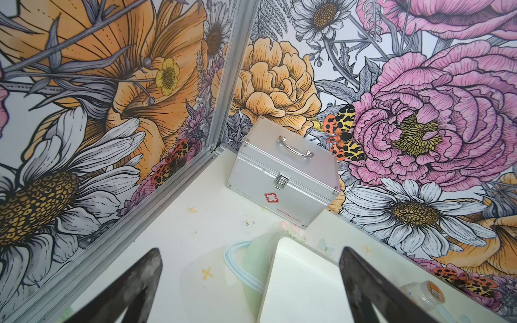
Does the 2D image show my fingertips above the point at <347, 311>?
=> Yes.
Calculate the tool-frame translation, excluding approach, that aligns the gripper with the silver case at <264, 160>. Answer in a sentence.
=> To center the silver case at <264, 160> on the tool axis, the gripper moves 2.7 cm right and 11.6 cm down.
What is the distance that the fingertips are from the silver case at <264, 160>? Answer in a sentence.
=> Measured from the fingertips, the silver case at <264, 160> is 34.1 cm away.
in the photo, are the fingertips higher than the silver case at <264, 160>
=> No.
